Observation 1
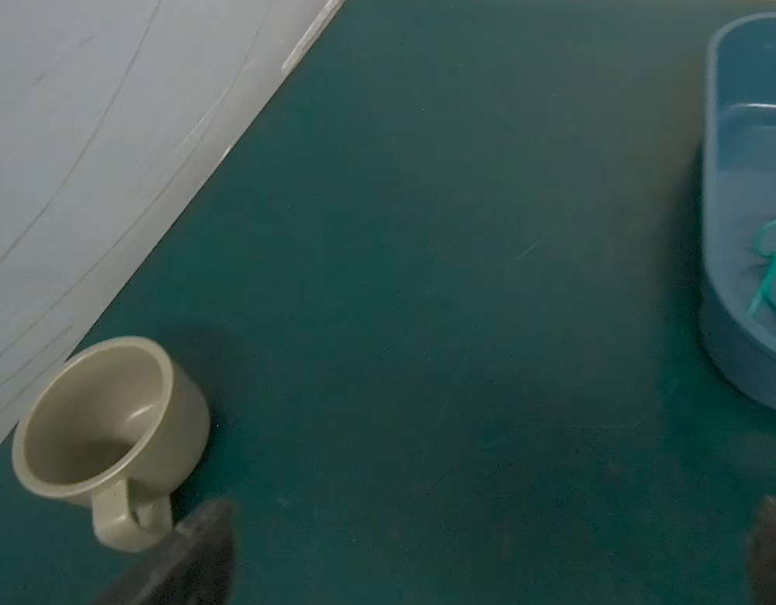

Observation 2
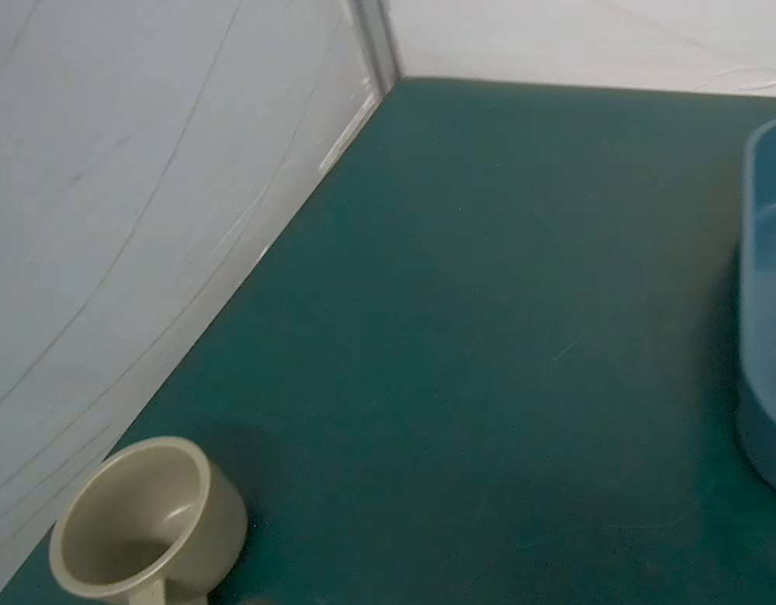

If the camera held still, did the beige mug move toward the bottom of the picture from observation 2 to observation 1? No
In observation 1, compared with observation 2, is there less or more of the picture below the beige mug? More
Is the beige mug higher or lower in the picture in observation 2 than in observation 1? Lower
